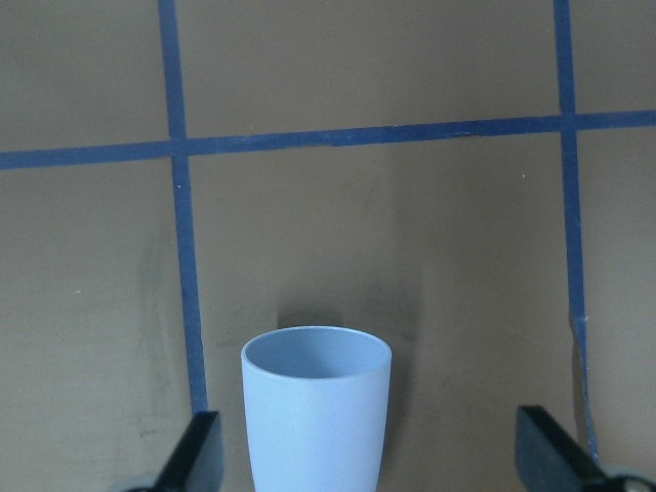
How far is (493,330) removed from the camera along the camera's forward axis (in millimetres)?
296

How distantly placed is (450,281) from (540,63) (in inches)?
5.62

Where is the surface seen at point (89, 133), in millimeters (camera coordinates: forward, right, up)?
(279, -141, 67)

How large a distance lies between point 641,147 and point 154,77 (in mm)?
298

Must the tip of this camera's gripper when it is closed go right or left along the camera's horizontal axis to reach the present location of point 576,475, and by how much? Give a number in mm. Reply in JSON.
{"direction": "right", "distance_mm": 45}

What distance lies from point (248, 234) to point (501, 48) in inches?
7.42

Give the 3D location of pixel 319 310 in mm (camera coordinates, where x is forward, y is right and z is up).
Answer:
(291, -6, -38)

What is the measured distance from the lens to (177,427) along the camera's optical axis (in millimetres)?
291

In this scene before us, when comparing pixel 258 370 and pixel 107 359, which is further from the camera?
pixel 107 359

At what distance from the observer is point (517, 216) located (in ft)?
0.959

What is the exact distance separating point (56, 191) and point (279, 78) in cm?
14.7

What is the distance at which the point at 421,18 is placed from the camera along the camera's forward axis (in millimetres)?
283

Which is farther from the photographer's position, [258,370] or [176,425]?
[176,425]

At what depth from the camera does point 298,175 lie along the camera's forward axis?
286 millimetres

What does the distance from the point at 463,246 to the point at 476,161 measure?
0.052 meters

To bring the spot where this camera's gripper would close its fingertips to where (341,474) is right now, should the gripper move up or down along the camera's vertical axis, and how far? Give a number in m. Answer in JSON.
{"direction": "down", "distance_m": 0.051}

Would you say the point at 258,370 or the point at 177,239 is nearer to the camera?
the point at 258,370

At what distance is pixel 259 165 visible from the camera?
28.5 centimetres

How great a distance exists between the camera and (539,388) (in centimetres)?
29.9

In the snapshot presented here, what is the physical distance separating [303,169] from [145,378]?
0.522ft

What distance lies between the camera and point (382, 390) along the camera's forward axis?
23.7 cm

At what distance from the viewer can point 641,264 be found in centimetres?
29.7

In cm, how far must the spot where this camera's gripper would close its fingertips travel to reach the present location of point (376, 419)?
8.2

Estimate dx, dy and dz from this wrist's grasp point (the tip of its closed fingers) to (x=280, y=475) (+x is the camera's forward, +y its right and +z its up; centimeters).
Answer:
(7.0, -3.6, -5.2)

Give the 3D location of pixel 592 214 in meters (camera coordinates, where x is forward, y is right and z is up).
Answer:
(0.294, 0.163, 0.020)
